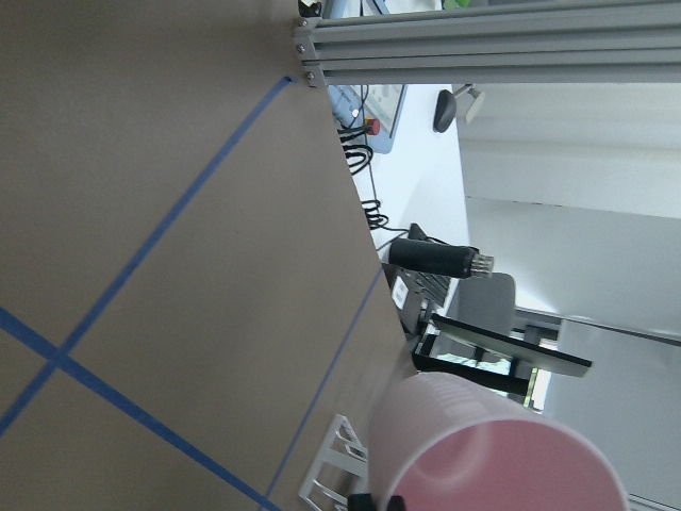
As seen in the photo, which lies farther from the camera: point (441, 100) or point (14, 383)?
Point (441, 100).
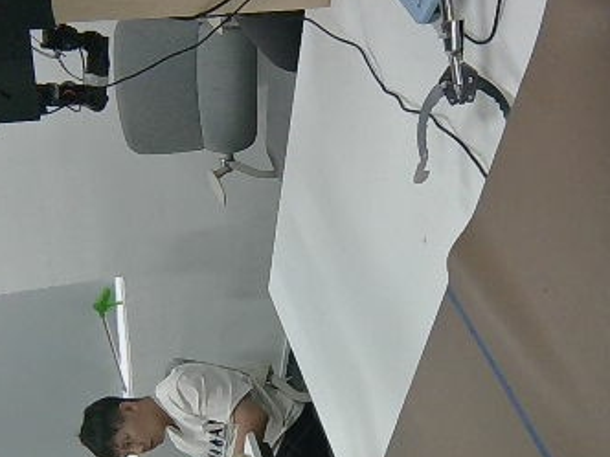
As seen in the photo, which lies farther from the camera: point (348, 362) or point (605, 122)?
Point (348, 362).
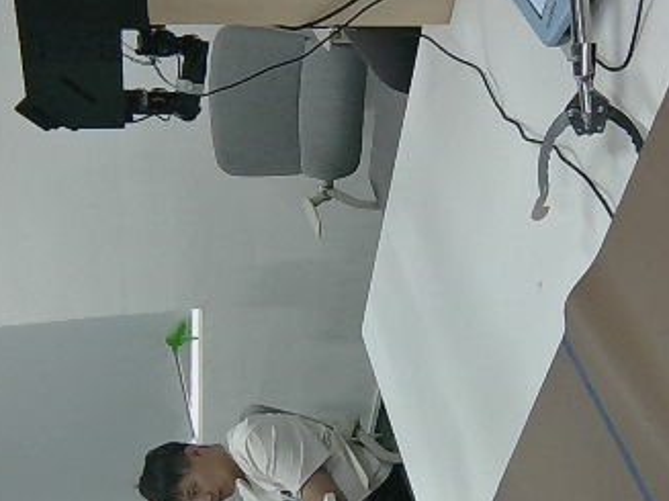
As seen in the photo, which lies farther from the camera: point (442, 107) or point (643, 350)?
Point (442, 107).
